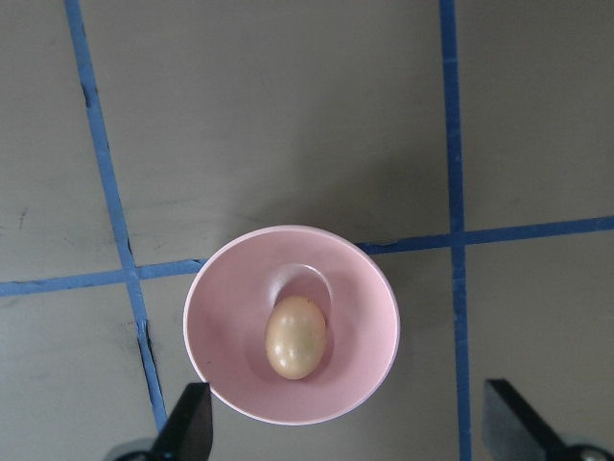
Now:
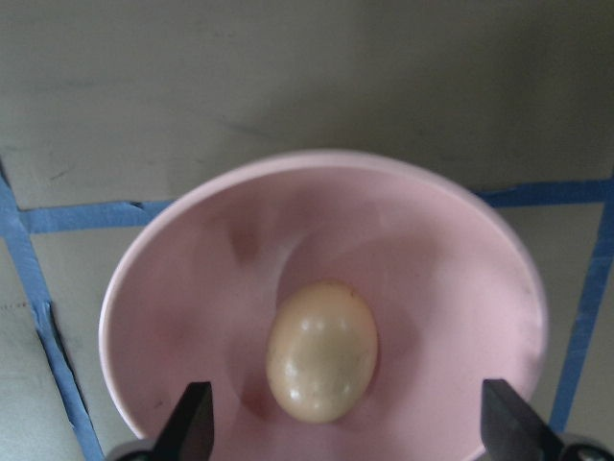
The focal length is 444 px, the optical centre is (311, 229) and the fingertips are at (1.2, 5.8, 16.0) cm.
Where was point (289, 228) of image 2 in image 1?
[276, 268]
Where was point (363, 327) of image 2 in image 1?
[316, 320]
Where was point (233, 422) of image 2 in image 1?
[247, 379]
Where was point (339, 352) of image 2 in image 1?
[302, 335]
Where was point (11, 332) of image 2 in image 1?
[123, 340]
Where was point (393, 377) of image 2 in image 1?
[341, 355]
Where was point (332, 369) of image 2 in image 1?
[299, 345]
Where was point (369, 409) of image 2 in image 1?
[328, 375]
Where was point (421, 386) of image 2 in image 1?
[355, 358]
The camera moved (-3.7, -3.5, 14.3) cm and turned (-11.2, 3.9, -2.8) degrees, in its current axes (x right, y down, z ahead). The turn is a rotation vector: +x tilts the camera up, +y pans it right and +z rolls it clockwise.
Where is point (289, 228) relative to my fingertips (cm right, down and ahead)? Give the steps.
Same point in image 1: (276, 268)
Lens distortion: small
With the camera's turn undone = (276, 268) rotated by (11.2, -3.9, 2.8) degrees = (245, 178)
Disparity in y = 178 - 228 = -50 px
Pixels from centre = 178 - 229 = -51 px
Depth = (focal length × move down - pixels from centre × move ahead) / disparity = (444 × (-3.5) - (-51) × 14.3) / (-50) = (-1554 - (-729.3)) / (-50) = -824.7 / (-50) = 16.5 cm
Right of the camera = (x - centre x) × depth / focal length = (289 - 311) × 16.5 / 444 = -0.8 cm
Down from the camera = (y - centre y) × depth / focal length = (228 - 229) × 16.5 / 444 = 0.0 cm
Offset = (right, down, depth) - fingertips = (-0.8, 0.0, 16.5) - (1.2, 5.8, 16.0) = (-2.0, -5.8, 0.5) cm
Between the fingers? no
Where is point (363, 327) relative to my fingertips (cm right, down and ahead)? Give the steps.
Same point in image 1: (316, 320)
Lens distortion: small
With the camera's turn undone = (316, 320) rotated by (11.2, -3.9, 2.8) degrees = (284, 231)
Disparity in y = 231 - 327 = -96 px
Pixels from centre = 231 - 229 = 2 px
Depth = (focal length × move down - pixels from centre × move ahead) / disparity = (444 × (-3.5) - 2 × 14.3) / (-96) = (-1554 - 28.6) / (-96) = -1582.6 / (-96) = 16.5 cm
Right of the camera = (x - centre x) × depth / focal length = (363 - 311) × 16.5 / 444 = 1.9 cm
Down from the camera = (y - centre y) × depth / focal length = (327 - 229) × 16.5 / 444 = 3.6 cm
Offset = (right, down, depth) - fingertips = (1.9, 3.6, 16.5) - (1.2, 5.8, 16.0) = (0.7, -2.2, 0.5) cm
Between the fingers? no
